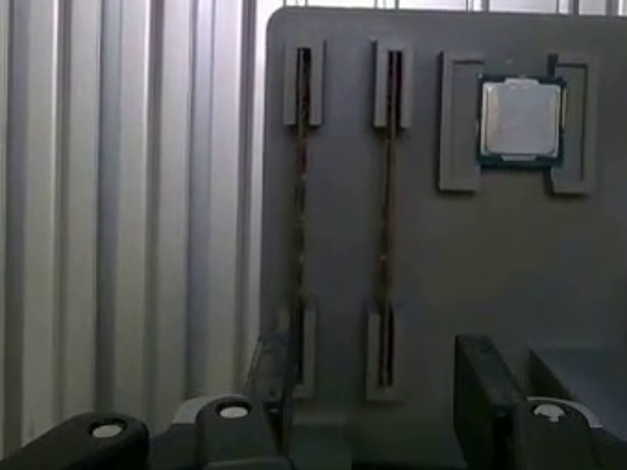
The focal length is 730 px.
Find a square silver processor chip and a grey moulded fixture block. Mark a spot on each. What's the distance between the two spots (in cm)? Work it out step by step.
Square silver processor chip: at (520, 108), depth ≈ 29.8 cm
Grey moulded fixture block: at (459, 173), depth ≈ 30.3 cm
Difference across the image ≈ 3.6 cm
Depth difference = 30.3 - 29.8 = 0.5 cm
Total distance = √(difference across the image² + depth difference²) = √(3.6² + 0.5²) = 3.6 cm
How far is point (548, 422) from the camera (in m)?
0.106
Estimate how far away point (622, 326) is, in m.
0.314
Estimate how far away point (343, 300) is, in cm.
31.1
